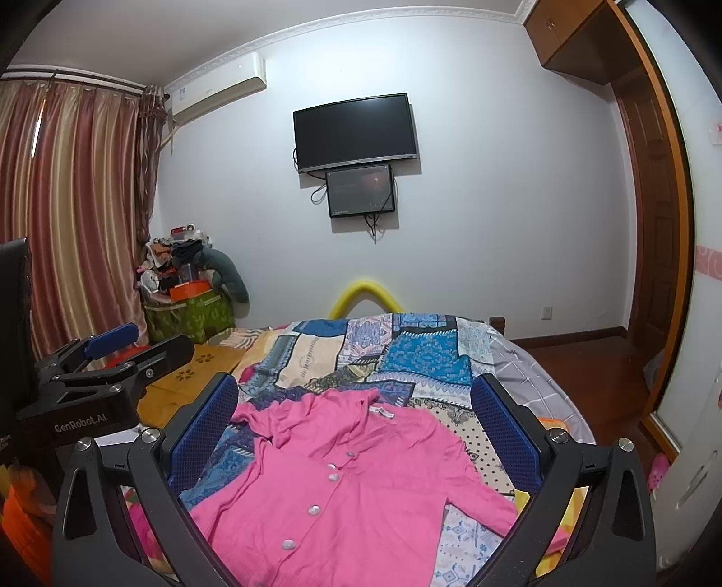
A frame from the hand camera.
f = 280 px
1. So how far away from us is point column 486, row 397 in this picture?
about 10.2 centimeters
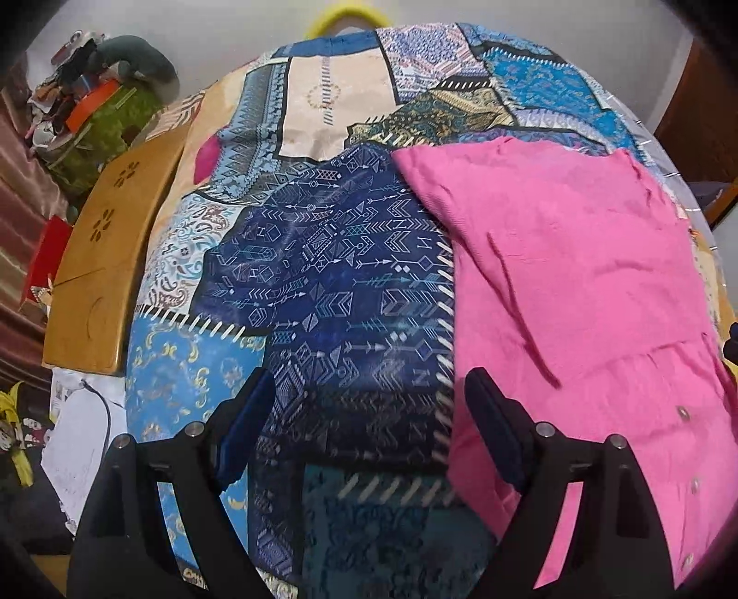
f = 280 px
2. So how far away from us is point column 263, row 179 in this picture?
about 29.2 centimeters
